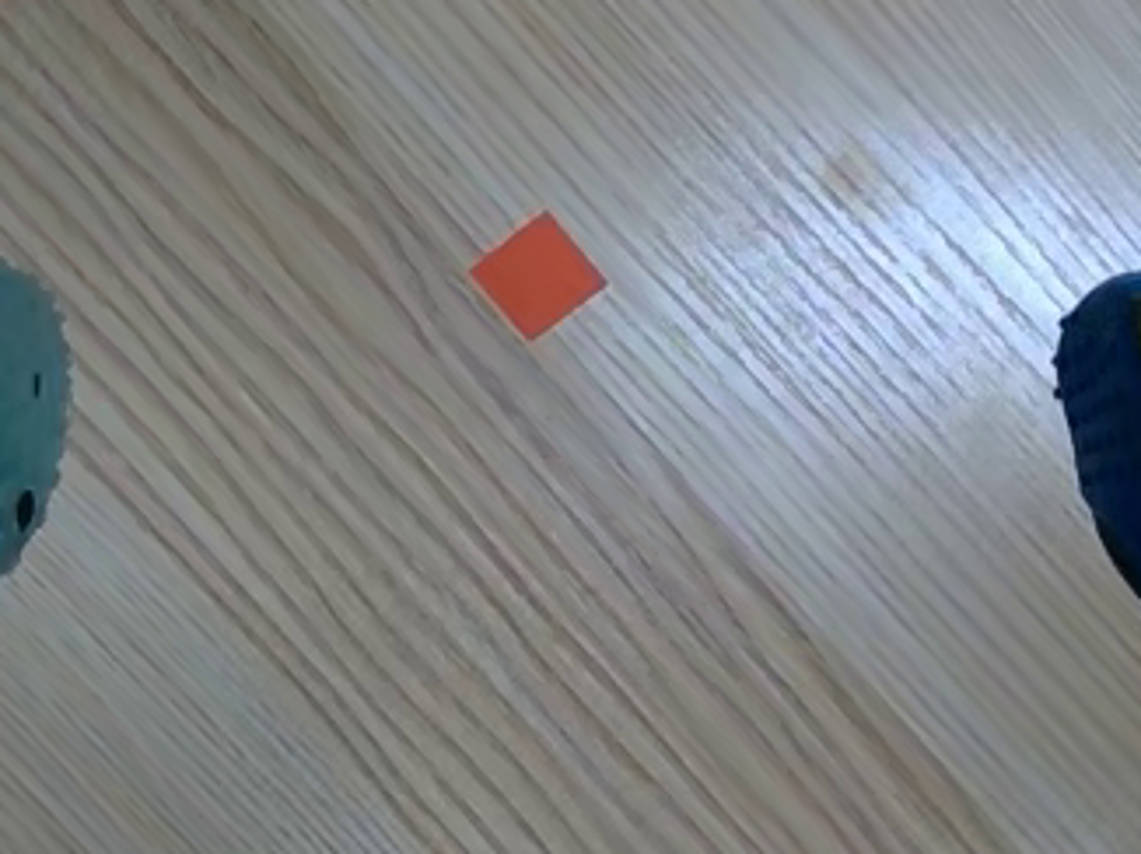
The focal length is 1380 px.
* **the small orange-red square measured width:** 2.0 cm
